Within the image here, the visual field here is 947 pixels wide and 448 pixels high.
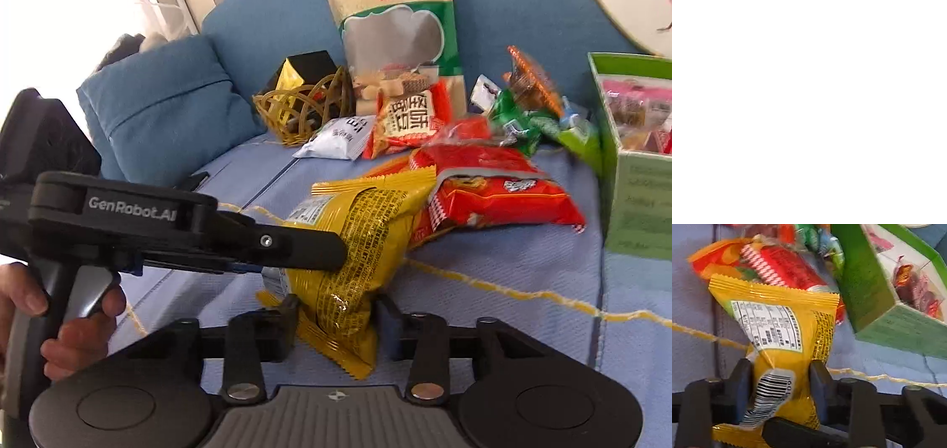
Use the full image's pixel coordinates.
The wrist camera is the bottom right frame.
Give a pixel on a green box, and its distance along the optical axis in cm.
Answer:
(876,279), 29.9 cm

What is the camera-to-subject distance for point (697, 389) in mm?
93

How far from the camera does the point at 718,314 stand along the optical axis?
20.3 centimetres

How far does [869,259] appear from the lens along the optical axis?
12.20 inches

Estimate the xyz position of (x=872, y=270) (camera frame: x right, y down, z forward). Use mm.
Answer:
(68, -69, 306)

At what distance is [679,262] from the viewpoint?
200mm

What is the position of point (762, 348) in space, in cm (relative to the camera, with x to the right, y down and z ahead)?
(-2.1, 0.6, 13.4)

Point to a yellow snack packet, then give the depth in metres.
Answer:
(784,328), 0.140 metres

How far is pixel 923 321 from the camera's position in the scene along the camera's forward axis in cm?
31.6

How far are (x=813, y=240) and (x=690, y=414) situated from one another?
0.282m

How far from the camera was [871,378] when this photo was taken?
0.955ft

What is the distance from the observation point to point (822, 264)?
344 mm

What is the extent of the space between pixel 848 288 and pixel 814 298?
19.0cm

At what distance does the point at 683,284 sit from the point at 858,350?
0.185 meters

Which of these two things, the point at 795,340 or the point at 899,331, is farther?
the point at 899,331

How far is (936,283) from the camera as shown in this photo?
530 mm

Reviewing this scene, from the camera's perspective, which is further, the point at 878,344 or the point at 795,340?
the point at 878,344

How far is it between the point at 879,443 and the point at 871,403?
0.071 feet

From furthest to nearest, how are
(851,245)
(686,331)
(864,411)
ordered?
(851,245) → (686,331) → (864,411)
